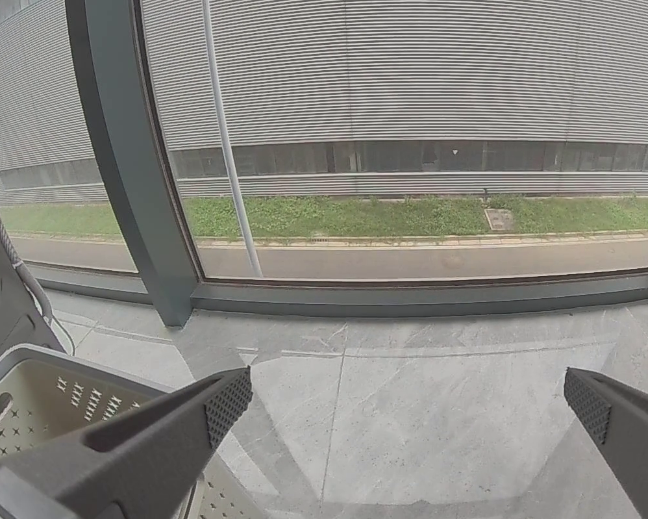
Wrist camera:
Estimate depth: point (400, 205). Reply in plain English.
Point (400, 205) has a depth from the camera of 0.803 meters.
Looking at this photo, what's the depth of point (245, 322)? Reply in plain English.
In this image, the depth of point (245, 322) is roughly 0.968 meters.
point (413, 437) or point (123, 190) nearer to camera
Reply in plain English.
Of point (123, 190) and point (413, 437), the one nearer the lens is point (413, 437).
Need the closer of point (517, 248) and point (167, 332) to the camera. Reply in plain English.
Comparing point (517, 248) and point (167, 332), the smaller distance from the camera belongs to point (517, 248).
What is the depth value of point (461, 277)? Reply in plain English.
The camera is separated from point (461, 277) by 0.895 meters.
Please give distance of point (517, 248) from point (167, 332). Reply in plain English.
The straight-line distance between point (517, 248) and point (167, 332) is 1.002 meters.
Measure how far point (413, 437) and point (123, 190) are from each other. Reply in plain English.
A string stretched from point (413, 437) to point (123, 190) would measure 0.808 meters.
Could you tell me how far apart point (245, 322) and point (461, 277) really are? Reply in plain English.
The real-world distance between point (245, 322) and point (461, 277) is approximately 0.614 meters.
